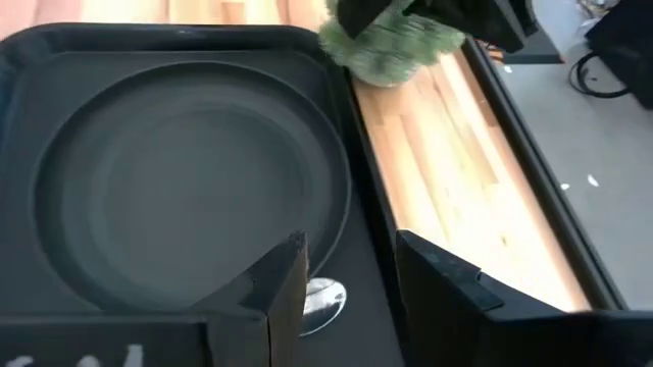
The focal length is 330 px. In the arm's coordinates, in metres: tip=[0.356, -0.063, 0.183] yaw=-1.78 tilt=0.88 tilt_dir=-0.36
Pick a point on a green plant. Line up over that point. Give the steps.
Green plant: at (402, 42)
Going straight down, the gripper lands at: (297, 317)
Offset right in the picture ≈ 0.068 m
Offset up in the picture ≈ 0.203 m
Picture right, in the arm's axes = (cos(yaw), sin(yaw)) = (cos(-1.78), sin(-1.78)) = (-0.208, -0.978)
Picture up, in the arm's axes = (-sin(yaw), cos(yaw)) = (0.978, -0.208)
Move = offset right * picture right + offset up * picture up = 0.068 * (-0.208, -0.978) + 0.203 * (0.978, -0.208) = (0.184, -0.109) m
New position = tip + move = (0.356, -0.063) + (0.184, -0.109) = (0.540, -0.172) m
Length of the move = sqrt(0.184^2 + (-0.109)^2) = 0.214 m
Lined up before the move (within 0.02 m)? 0.214 >= 0.02, so no
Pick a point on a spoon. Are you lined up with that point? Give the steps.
Spoon: at (324, 301)
Going straight down, the gripper lands at: (297, 317)
Offset right in the picture ≈ 0.019 m
Offset up in the picture ≈ 0.010 m
Picture right, in the arm's axes = (cos(yaw), sin(yaw)) = (cos(-1.78), sin(-1.78)) = (-0.208, -0.978)
Picture up, in the arm's axes = (-sin(yaw), cos(yaw)) = (0.978, -0.208)
Move = offset right * picture right + offset up * picture up = 0.019 * (-0.208, -0.978) + 0.010 * (0.978, -0.208) = (0.006, -0.021) m
New position = tip + move = (0.356, -0.063) + (0.006, -0.021) = (0.362, -0.084) m
Length of the move = sqrt(0.006^2 + (-0.021)^2) = 0.022 m
Lined up (within 0.02 m)? 0.022 >= 0.02, so no
